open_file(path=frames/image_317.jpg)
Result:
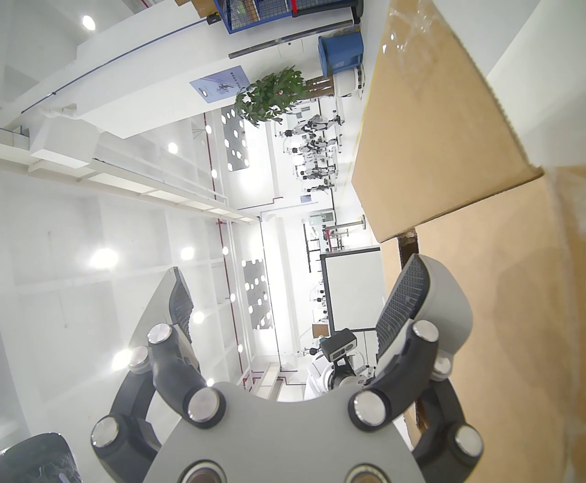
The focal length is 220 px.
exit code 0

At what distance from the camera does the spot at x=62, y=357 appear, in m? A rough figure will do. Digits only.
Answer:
3.3
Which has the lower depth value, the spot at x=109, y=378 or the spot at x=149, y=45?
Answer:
spot at x=149, y=45
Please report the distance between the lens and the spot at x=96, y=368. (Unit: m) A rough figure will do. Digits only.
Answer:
3.8
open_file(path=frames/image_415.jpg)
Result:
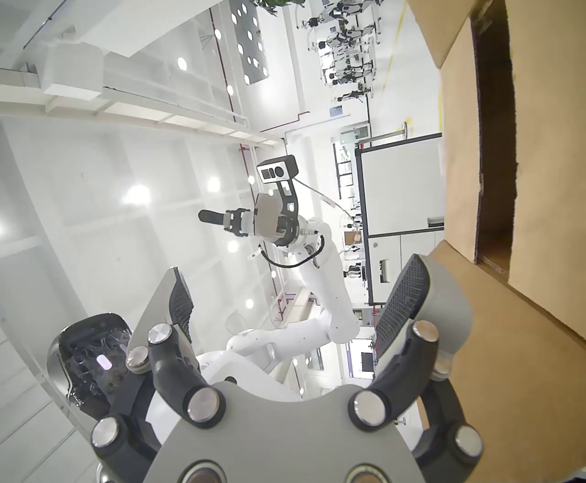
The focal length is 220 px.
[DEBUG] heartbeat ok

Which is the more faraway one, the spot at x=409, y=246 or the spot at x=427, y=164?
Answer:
spot at x=409, y=246
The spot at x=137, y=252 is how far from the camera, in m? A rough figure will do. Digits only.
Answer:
4.2
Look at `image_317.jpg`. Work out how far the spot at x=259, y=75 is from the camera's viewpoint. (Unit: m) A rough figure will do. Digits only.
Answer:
2.7
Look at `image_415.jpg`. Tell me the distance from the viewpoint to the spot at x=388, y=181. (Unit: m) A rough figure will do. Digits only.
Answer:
0.9
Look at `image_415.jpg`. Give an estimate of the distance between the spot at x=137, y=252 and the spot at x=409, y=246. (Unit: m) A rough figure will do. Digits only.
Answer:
4.7
